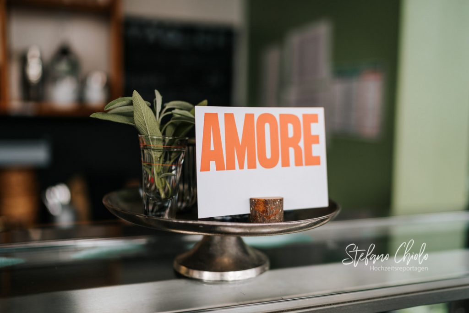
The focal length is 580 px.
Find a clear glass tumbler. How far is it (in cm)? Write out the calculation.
Location: (160, 173)
Edge pixels: (160, 216), (162, 136)
Apparent size = sqrt((162 - 160)**2 + (216 - 136)**2) = 80 px
True size ~ 9.1 cm
Depth = focal length * true size / apparent size = 580 * 9.1 / 80 = 66.0 cm
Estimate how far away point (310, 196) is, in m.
0.70
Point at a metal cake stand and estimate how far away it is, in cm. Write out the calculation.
Location: (217, 237)
Edge pixels: (104, 205), (329, 220)
Apparent size = sqrt((329 - 104)**2 + (220 - 205)**2) = 225 px
True size ~ 26.7 cm
Depth = focal length * true size / apparent size = 580 * 26.7 / 225 = 68.8 cm
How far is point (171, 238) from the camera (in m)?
0.81
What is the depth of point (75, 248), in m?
0.77
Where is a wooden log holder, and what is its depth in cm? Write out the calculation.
Location: (266, 210)
Edge pixels: (250, 210), (282, 209)
Apparent size = sqrt((282 - 250)**2 + (210 - 209)**2) = 32 px
True size ~ 3.6 cm
Depth = focal length * true size / apparent size = 580 * 3.6 / 32 = 65.2 cm
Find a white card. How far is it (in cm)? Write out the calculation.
Location: (259, 157)
Edge pixels: (196, 161), (325, 154)
Apparent size = sqrt((325 - 196)**2 + (161 - 154)**2) = 129 px
True size ~ 15.0 cm
Depth = focal length * true size / apparent size = 580 * 15.0 / 129 = 67.4 cm
